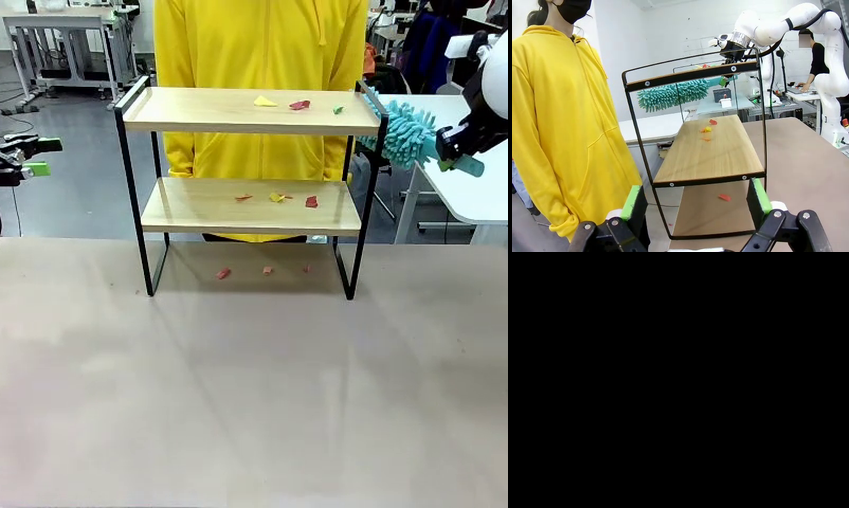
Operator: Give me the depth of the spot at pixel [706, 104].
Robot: 2.17 m
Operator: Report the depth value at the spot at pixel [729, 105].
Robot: 1.93 m
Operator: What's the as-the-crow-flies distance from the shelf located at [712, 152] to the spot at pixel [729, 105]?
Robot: 1.61 m
